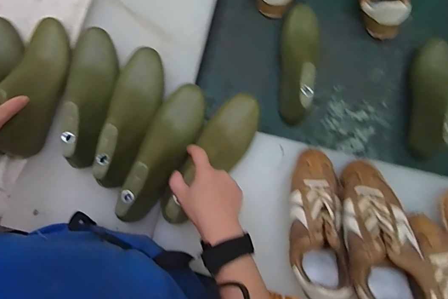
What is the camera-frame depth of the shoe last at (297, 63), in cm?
59.2
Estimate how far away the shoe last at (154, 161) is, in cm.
49.3
